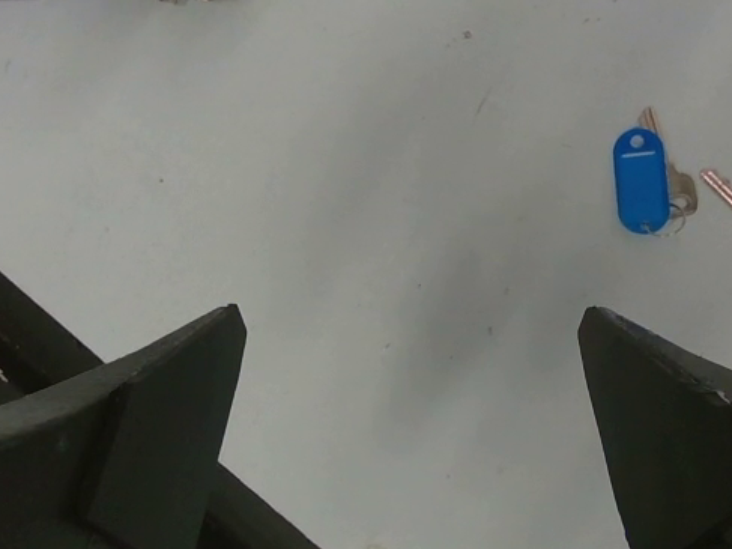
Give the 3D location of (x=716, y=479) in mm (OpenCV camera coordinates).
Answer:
(50, 29, 80)

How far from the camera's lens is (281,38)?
12.05 inches

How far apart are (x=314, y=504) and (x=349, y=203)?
148 millimetres

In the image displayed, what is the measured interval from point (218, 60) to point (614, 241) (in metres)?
0.222

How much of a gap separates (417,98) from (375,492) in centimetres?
19.2

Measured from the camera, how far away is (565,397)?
10.36 inches

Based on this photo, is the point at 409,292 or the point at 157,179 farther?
the point at 157,179

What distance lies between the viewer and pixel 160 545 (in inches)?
4.22

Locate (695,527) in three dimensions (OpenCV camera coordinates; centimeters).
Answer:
(5.1, 3.9, 8.7)

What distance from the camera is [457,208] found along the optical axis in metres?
0.279

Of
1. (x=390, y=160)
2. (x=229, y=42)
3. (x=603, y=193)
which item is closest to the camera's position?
(x=603, y=193)

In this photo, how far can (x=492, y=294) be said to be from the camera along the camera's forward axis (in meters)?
0.273

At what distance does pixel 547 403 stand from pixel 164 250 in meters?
0.210

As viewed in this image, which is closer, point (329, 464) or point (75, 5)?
point (329, 464)

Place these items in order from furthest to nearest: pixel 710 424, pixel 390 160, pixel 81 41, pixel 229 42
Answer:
pixel 81 41, pixel 229 42, pixel 390 160, pixel 710 424

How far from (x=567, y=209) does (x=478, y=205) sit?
1.62 inches

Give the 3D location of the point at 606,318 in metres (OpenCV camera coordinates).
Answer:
(0.054, 0.010, 0.129)

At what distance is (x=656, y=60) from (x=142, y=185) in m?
0.267

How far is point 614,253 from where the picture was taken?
0.259 metres

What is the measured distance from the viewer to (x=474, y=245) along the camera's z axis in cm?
27.6

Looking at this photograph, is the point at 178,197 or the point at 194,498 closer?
the point at 194,498

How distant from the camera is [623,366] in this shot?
11.6cm

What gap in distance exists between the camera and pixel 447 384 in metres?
0.278
